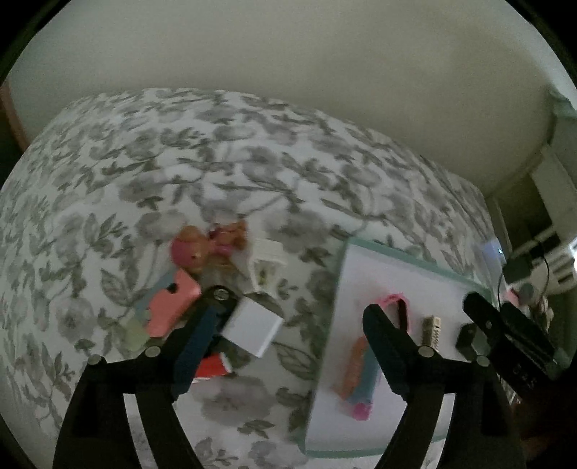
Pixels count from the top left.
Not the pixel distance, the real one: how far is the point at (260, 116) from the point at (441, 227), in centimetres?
36.5 centimetres

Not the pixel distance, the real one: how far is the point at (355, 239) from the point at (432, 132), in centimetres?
39.6 centimetres

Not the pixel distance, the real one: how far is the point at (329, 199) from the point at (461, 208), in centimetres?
31.8 centimetres

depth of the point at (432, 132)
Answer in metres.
0.380 metres

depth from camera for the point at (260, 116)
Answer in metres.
0.337 metres

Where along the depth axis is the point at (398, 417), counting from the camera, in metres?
0.181 metres

